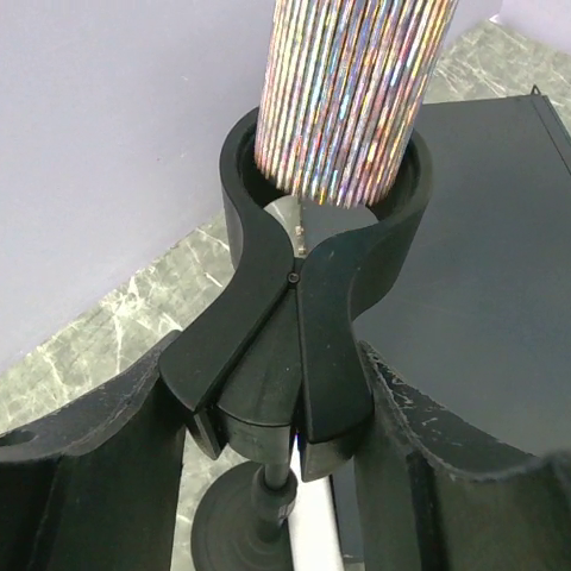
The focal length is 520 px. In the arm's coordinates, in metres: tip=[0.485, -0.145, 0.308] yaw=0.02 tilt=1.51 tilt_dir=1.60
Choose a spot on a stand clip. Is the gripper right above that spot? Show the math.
Stand clip: pixel (300, 296)
Going straight down, the gripper lands at: (276, 348)
Gap right in the image ≈ 0.008 m
Gap up in the image ≈ -0.004 m
Image right, in the arm's axes = (cos(yaw), sin(yaw)) = (cos(0.02), sin(0.02)) = (1.000, 0.020)
Image up, in the arm's axes = (-sin(yaw), cos(yaw)) = (-0.020, 1.000)
Move = gap right × image right + gap up × image up = 0.008 × (1.000, 0.020) + (-0.004) × (-0.020, 1.000) = (0.008, -0.004) m
New position = tip + move = (0.485, -0.145) + (0.008, -0.004) = (0.493, -0.149) m
Distance to move = √(0.008² + (-0.004)²) = 0.009 m
Lined up (within 0.02 m)? 0.009 < 0.02, so yes
